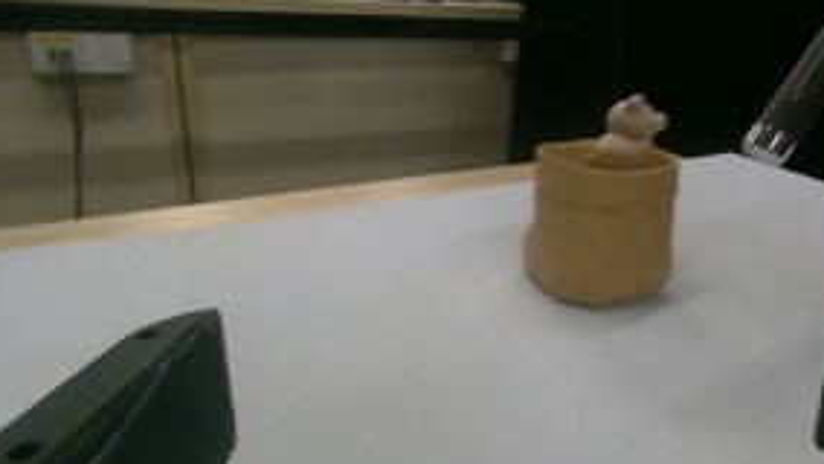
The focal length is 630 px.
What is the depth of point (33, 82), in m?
1.185
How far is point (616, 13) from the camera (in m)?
1.279
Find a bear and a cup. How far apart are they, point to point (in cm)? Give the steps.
Bear: at (631, 129), depth ~ 34.8 cm
Cup: at (602, 230), depth ~ 32.2 cm
Offset across the image ~ 6.3 cm
Depth offset = 34.8 - 32.2 = 2.6 cm
Straight-line distance = sqrt(offset across the image**2 + depth offset**2) = sqrt(6.3**2 + 2.6**2) = 6.8 cm
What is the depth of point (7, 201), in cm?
124.0
